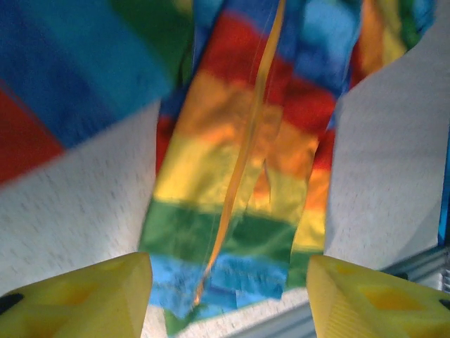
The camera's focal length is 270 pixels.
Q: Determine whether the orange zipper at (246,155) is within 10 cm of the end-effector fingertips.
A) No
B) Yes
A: A) No
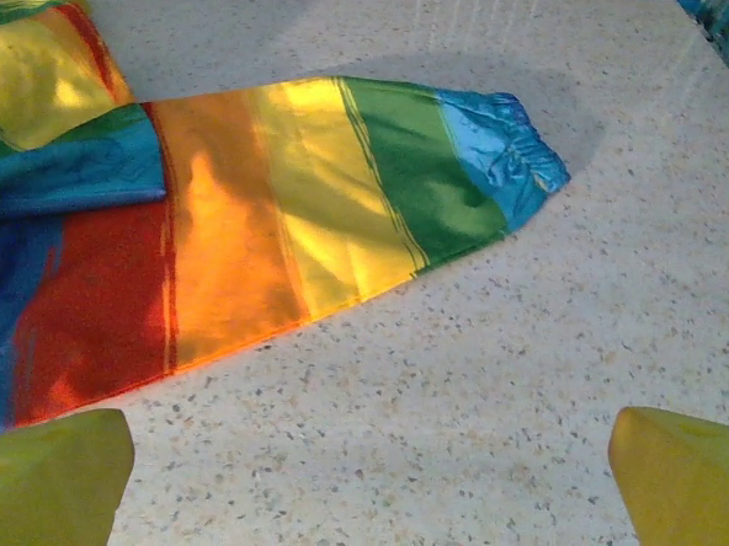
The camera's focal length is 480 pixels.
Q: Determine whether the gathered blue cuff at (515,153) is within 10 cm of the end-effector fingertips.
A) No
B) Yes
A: A) No
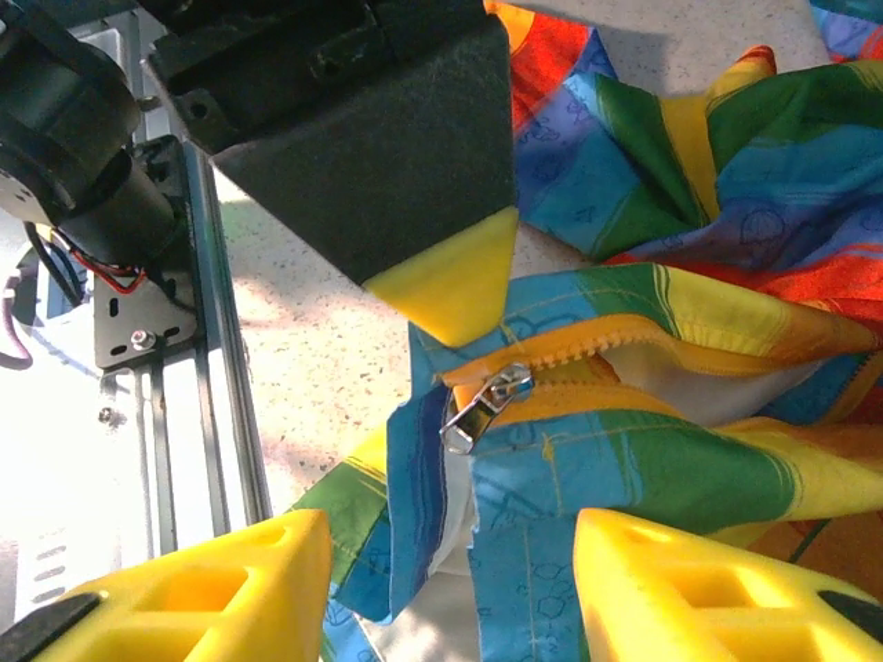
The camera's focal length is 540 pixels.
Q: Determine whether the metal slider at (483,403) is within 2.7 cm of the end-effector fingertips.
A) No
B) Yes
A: A) No
